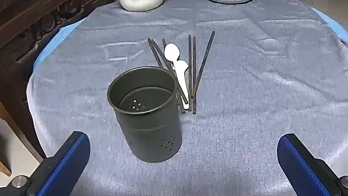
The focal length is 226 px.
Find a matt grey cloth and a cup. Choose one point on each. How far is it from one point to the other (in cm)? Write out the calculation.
Matt grey cloth: pixel (270, 87), depth ≈ 37.8 cm
Cup: pixel (149, 115), depth ≈ 22.5 cm
Difference in the image plane ≈ 19.0 cm
Depth difference = 37.8 - 22.5 = 15.3 cm
Total distance = √(difference in the image plane² + depth difference²) = √(19.0² + 15.3²) = 24.4 cm
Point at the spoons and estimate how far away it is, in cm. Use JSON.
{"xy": [178, 62], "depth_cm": 45.8}
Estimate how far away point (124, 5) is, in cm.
72.6
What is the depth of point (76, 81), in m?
0.442
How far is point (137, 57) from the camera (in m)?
0.496
